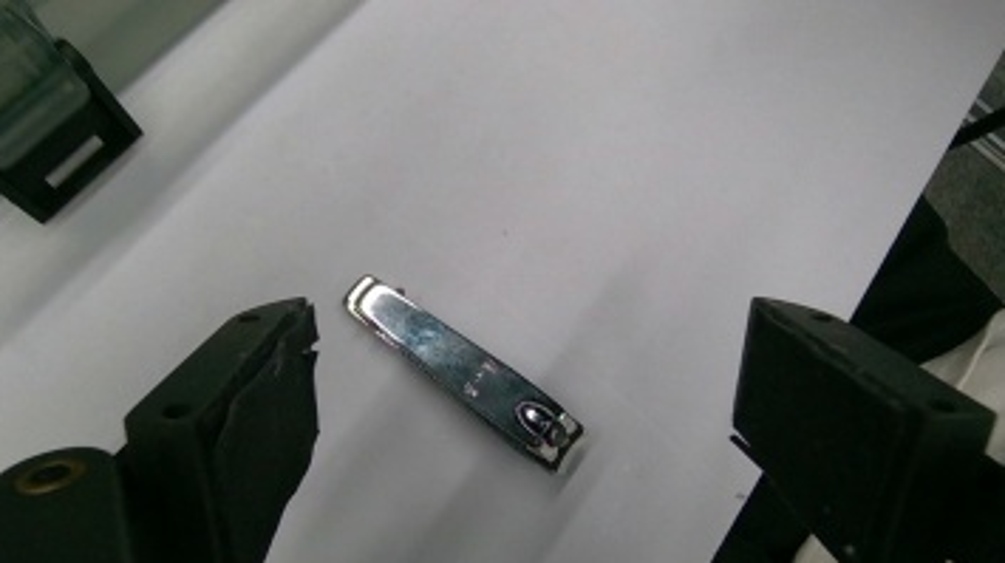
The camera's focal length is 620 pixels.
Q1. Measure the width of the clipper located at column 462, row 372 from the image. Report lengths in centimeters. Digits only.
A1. 1.2

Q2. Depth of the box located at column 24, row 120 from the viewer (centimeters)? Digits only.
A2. 10.3

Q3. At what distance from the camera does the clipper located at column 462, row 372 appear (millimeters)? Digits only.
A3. 126

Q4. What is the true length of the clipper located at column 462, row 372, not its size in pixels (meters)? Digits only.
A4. 0.057

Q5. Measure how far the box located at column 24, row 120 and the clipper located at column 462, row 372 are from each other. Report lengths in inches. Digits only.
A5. 3.5

